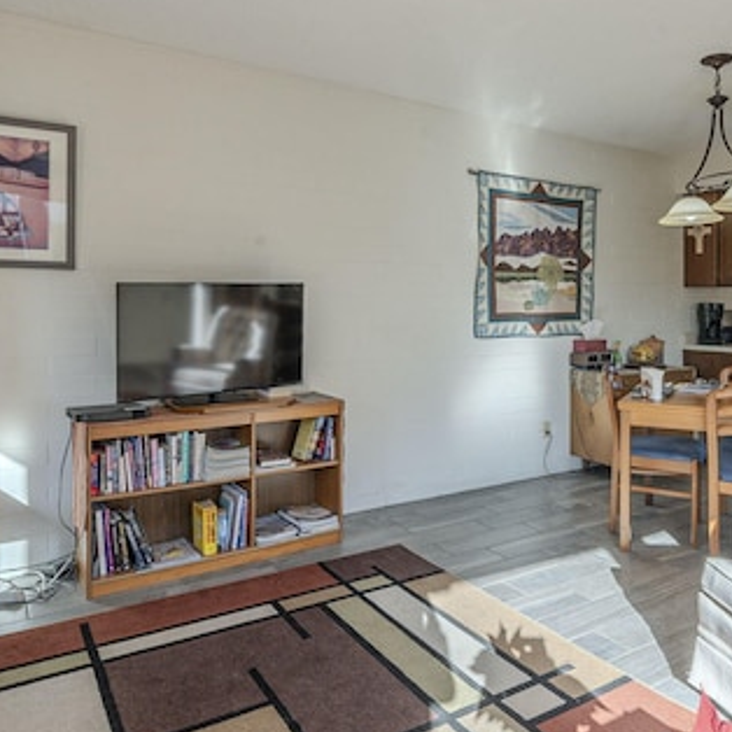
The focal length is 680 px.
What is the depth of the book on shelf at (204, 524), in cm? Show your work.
Edge pixels: (205, 499), (204, 557)
Actual size ~ 26.7 cm
Size in pixels = sqrt((205 - 204)**2 + (557 - 499)**2) = 58 px
Depth = focal length * actual size / size in pixels = 680 * 26.7 / 58 = 313.0 cm
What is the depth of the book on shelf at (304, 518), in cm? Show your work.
Edge pixels: (277, 511), (339, 528)
Actual size ~ 32.1 cm
Size in pixels = sqrt((339 - 277)**2 + (528 - 511)**2) = 64 px
Depth = focal length * actual size / size in pixels = 680 * 32.1 / 64 = 341.1 cm
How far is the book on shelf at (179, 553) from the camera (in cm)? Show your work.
Edge pixels: (153, 566), (202, 556)
Actual size ~ 22.8 cm
Size in pixels = sqrt((202 - 153)**2 + (566 - 556)**2) = 50 px
Depth = focal length * actual size / size in pixels = 680 * 22.8 / 50 = 310.1 cm
